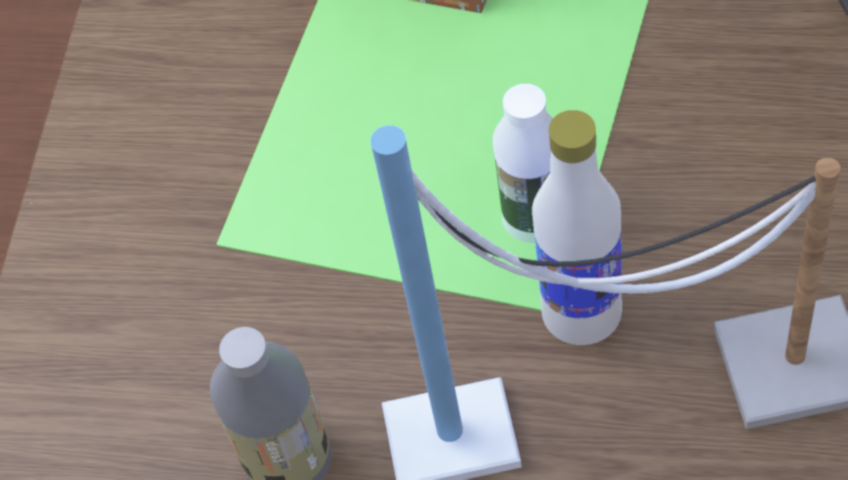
Looking through the camera, the bottle near x=269, y=409 is about 1.08 metres away.
The picture puts the spot at pixel x=43, y=395 at a depth of 1.25 metres.
In this image, the depth of the spot at pixel x=270, y=355 is roughly 1.08 metres.
Out of the spot at pixel x=286, y=335 and the spot at pixel x=17, y=3, the one further from the camera is the spot at pixel x=17, y=3.
Of the spot at pixel x=74, y=29 and the spot at pixel x=534, y=221, the camera is closer to the spot at pixel x=534, y=221.
The picture puts the spot at pixel x=318, y=460 at a depth of 1.17 metres.
The vector from the spot at pixel x=43, y=395 to the bottle near x=269, y=409 has a length of 0.25 metres.
The spot at pixel x=318, y=460 and the spot at pixel x=286, y=335 are 0.13 metres apart.
